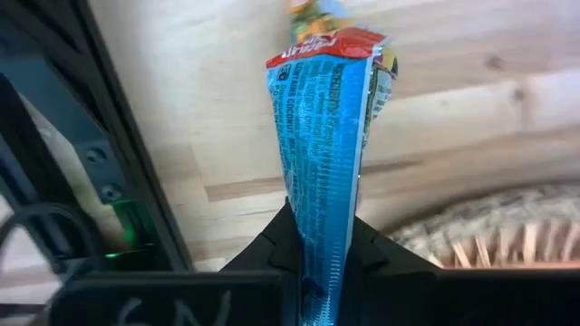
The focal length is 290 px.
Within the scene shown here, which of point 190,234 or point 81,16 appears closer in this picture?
point 81,16

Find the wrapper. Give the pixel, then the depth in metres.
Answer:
[319, 237], 0.070 metres

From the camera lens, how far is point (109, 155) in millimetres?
138

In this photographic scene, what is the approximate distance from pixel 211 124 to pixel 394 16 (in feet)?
0.345

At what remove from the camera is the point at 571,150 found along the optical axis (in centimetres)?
16.8

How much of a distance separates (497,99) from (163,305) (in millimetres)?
181

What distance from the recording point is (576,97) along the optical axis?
15.6cm

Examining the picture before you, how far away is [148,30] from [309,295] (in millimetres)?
136

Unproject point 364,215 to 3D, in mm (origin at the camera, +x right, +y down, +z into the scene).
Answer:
(48, 34, 184)

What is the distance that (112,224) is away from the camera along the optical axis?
18.6 cm

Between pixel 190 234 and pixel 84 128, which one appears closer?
pixel 84 128

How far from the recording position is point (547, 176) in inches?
6.85

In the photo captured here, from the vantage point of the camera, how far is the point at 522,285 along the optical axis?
3.5cm

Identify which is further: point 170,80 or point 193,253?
point 193,253

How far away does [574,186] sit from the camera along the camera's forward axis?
175 mm

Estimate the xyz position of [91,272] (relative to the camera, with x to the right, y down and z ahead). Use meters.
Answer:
(-0.113, 0.064, 0.168)

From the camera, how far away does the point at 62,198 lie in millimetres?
169

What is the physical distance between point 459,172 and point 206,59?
0.155 meters

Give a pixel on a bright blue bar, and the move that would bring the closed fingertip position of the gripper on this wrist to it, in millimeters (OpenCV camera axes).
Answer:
(331, 136), offset (-1, -24, -45)
